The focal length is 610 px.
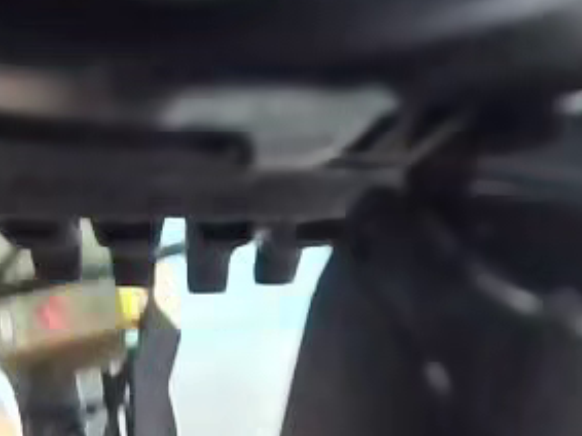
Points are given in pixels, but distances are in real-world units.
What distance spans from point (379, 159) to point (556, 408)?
0.03 m

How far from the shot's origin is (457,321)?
5.0cm

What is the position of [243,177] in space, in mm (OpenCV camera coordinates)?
(-5, -4, 65)

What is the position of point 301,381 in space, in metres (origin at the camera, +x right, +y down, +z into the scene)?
(0.001, 0.016, 0.060)

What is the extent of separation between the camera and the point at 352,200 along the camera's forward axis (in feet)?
0.22

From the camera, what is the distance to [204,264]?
0.393 feet

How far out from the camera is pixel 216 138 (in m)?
0.06

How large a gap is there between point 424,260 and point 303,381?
17 millimetres

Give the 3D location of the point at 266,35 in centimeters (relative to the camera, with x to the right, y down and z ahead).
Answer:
(-0.2, -1.4, 5.1)

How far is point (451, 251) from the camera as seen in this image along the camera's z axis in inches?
2.08

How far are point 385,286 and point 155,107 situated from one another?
0.03 meters

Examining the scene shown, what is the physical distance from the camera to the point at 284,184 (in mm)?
66

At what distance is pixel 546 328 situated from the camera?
0.05 metres

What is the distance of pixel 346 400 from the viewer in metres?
0.05

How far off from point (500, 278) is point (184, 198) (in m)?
0.04

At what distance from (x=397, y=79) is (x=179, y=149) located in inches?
0.76

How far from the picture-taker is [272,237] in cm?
10.2

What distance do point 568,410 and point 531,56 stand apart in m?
0.03
